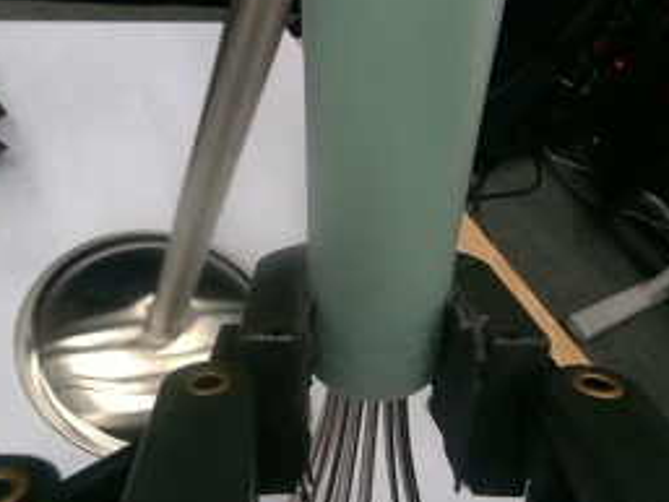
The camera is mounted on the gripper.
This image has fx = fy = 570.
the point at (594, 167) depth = 1.96m
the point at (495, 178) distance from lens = 1.76m
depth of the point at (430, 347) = 0.09m
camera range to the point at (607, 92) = 1.84m
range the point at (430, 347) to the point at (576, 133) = 2.13m
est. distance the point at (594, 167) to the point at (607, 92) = 0.25m
